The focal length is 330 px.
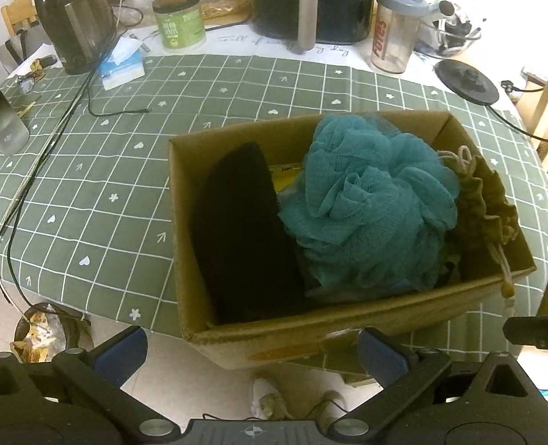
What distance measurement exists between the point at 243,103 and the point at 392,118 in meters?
0.297

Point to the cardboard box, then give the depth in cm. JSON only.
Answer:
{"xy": [344, 318], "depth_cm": 18.5}

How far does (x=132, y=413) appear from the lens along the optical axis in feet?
0.187

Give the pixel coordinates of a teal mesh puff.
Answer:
(371, 206)

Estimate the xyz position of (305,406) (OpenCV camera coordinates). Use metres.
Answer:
(0.103, 0.549, 0.884)

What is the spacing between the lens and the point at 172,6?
1.647 feet

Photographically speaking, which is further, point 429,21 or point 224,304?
point 429,21

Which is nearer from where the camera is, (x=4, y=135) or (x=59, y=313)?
(x=4, y=135)

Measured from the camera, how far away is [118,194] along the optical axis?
410 mm

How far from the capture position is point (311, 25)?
0.503m

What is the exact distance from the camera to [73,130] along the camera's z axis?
1.586ft

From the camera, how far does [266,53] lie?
576 mm

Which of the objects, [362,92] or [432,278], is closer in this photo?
[432,278]

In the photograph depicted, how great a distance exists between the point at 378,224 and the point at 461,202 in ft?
0.281

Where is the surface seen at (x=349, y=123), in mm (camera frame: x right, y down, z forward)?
(49, -64, 203)

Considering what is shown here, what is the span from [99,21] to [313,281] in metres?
0.694

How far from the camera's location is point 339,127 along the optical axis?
7.89 inches

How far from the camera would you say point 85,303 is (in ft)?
1.095

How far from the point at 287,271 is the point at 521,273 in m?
0.172
